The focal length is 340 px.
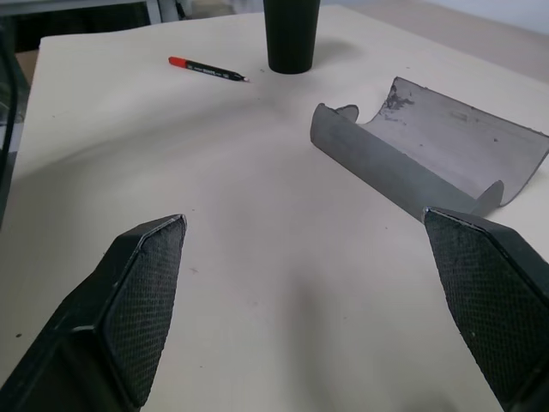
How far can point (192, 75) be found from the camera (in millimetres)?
443

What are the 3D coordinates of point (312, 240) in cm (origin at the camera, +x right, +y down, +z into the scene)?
(2.7, 2.5, 22.5)

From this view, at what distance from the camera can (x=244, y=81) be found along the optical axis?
428mm

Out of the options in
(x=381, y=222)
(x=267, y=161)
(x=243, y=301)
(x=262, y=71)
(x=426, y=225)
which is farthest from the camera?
(x=262, y=71)

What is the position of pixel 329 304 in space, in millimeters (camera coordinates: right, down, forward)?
(32, 56, 189)

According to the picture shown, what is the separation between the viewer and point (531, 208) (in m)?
0.244

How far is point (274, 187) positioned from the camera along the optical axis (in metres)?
0.268

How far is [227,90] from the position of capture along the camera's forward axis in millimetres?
406

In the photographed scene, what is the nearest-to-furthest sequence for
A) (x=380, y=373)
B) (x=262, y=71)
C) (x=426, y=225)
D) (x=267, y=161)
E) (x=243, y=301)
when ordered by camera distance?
1. (x=426, y=225)
2. (x=380, y=373)
3. (x=243, y=301)
4. (x=267, y=161)
5. (x=262, y=71)

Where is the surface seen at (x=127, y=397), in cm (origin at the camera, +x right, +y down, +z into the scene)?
(-2.7, 3.6, 6.2)

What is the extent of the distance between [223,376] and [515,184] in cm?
25.5

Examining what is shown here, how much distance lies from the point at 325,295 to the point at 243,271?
0.051 m

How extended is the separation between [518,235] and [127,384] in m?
0.084

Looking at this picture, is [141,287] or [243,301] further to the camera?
[243,301]

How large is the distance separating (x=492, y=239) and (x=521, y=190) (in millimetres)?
236

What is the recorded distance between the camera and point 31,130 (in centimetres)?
34.5

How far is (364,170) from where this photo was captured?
0.270 metres

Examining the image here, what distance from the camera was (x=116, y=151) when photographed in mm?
310

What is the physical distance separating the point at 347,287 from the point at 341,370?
0.160ft

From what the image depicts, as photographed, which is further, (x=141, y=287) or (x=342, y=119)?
(x=342, y=119)

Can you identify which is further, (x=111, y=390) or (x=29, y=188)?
(x=29, y=188)

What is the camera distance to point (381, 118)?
13.58 inches
